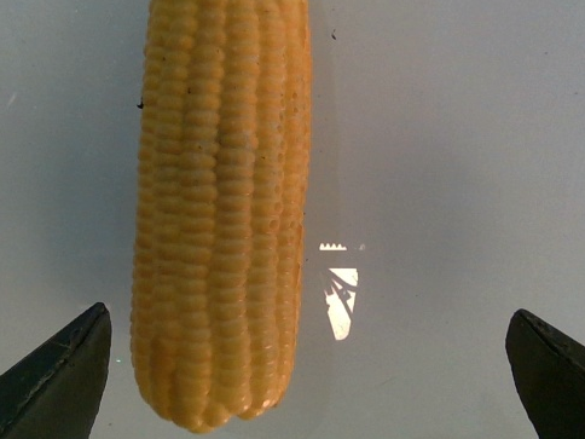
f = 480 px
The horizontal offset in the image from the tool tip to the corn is 19 millimeters to the left.
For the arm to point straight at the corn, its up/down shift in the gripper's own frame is 21 millimeters up.
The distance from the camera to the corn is 114 millimeters.
